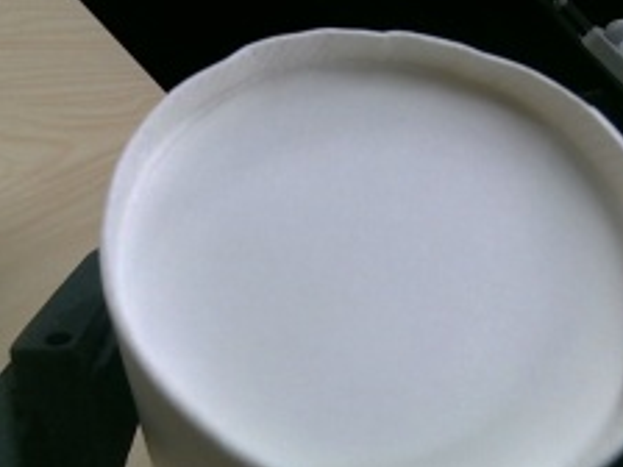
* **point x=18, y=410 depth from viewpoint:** 6.9cm
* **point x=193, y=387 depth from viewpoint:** 5.9cm
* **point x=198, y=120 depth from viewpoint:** 7.5cm
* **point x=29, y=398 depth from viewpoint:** 7.0cm
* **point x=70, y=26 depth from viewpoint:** 48.8cm
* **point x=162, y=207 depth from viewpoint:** 6.8cm
